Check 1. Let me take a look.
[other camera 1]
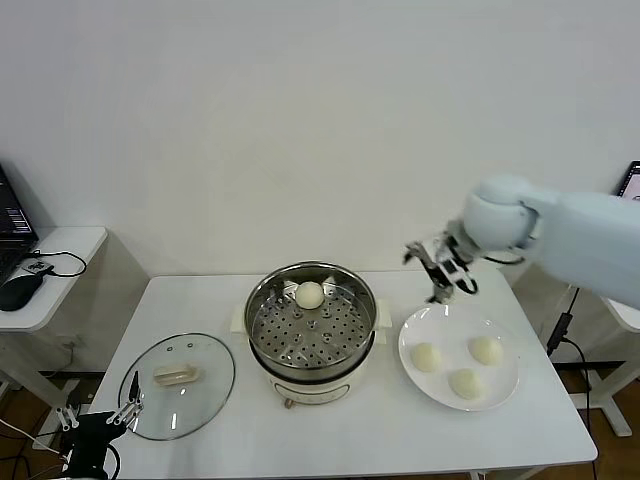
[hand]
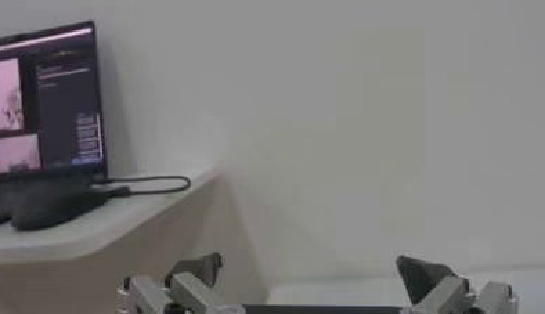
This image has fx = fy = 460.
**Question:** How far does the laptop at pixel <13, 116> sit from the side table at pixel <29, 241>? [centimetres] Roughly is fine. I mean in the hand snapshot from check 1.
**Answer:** 42 centimeters

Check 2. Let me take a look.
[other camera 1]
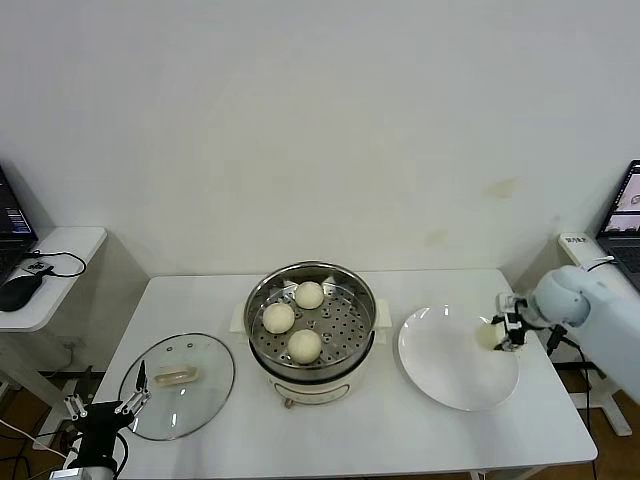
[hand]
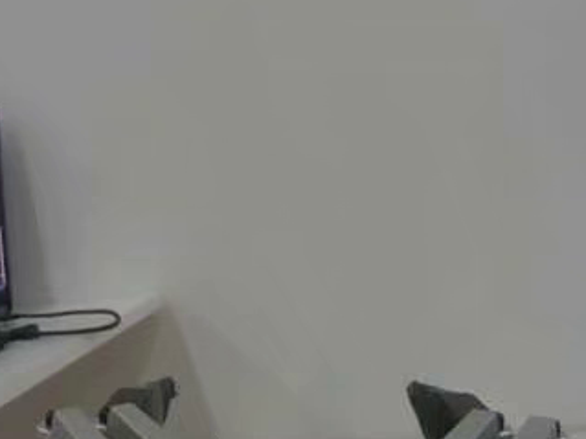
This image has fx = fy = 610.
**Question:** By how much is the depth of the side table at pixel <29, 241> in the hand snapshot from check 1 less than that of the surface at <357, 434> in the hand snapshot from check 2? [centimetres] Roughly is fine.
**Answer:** 26 centimeters

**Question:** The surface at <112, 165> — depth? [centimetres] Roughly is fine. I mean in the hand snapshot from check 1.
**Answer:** 77 centimeters

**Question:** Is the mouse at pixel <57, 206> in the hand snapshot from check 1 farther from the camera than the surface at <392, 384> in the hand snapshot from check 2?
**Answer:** no

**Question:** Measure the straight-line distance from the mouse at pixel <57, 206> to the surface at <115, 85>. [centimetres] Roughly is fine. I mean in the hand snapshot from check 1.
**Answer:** 32 centimeters

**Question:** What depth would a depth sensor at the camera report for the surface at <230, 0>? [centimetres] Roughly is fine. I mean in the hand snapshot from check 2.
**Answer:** 68 centimeters

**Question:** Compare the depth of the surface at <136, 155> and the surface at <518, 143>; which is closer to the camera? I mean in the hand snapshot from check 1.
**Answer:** the surface at <518, 143>

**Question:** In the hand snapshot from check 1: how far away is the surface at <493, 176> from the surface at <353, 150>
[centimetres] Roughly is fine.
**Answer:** 20 centimeters

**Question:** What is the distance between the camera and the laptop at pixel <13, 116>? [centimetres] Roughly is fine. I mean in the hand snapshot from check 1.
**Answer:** 76 centimeters

